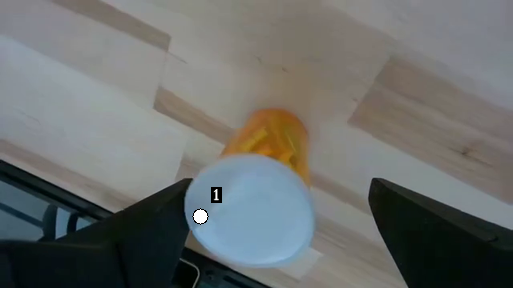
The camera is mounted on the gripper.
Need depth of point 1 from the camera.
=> around 3.6 in
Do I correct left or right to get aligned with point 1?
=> left
